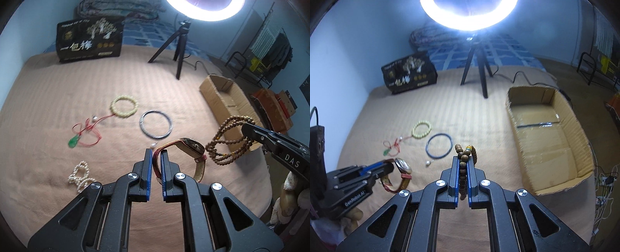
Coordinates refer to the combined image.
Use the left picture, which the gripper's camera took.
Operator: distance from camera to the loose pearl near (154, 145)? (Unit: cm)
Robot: roughly 22.6 centimeters
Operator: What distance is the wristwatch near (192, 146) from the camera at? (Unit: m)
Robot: roughly 0.117 meters
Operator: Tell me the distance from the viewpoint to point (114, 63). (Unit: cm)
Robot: roughly 33.6 centimeters
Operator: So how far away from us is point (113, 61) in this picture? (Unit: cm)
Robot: roughly 34.3 centimeters
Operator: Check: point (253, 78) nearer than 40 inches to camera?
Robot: no
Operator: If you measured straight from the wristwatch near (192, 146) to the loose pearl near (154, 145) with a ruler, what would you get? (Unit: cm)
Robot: roughly 11.8 centimeters
